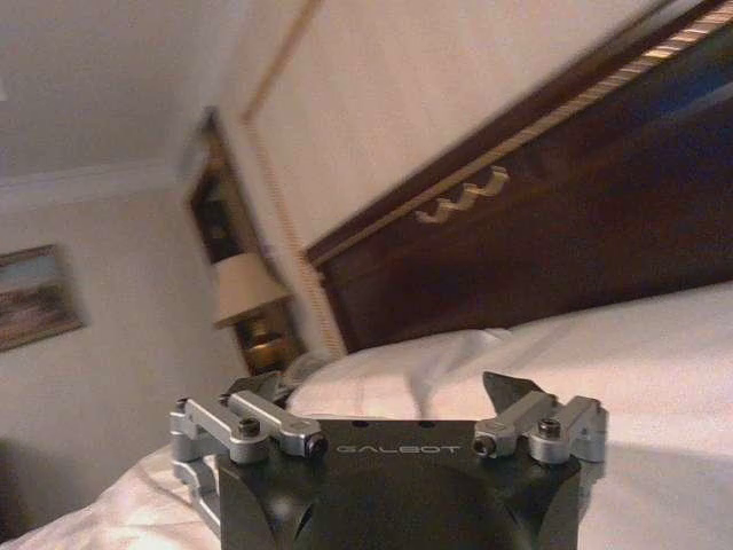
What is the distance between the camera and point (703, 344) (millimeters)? 569 mm.
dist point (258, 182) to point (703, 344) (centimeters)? 221 cm.
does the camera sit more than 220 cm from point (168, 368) Yep.
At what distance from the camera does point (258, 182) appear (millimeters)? 2442 mm.
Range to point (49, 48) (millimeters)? 2114 mm.
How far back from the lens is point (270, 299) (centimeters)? 229 cm.
